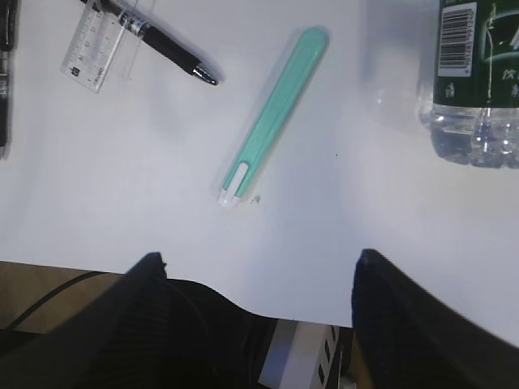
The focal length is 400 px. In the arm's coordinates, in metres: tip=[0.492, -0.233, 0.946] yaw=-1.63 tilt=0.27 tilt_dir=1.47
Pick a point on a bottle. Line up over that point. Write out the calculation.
Bottle: at (478, 73)
Spot straight below the gripper: (316, 127)
Offset right in the picture ≈ 0.074 m
Offset up in the picture ≈ 0.044 m
Picture right, in the arm's axes = (cos(yaw), sin(yaw)) = (cos(-1.63), sin(-1.63)) = (-0.059, -0.998)
Picture up, in the arm's axes = (-sin(yaw), cos(yaw)) = (0.998, -0.059)
Move = offset right · picture right + offset up · picture up = 0.074 · (-0.059, -0.998) + 0.044 · (0.998, -0.059) = (0.040, -0.076) m
New position = tip + move = (0.492, -0.233) + (0.040, -0.076) = (0.532, -0.309) m
Distance to move = √(0.040² + (-0.076)²) = 0.086 m
Lined up already (within 0.02 m)? 0.086 ≥ 0.02, so no
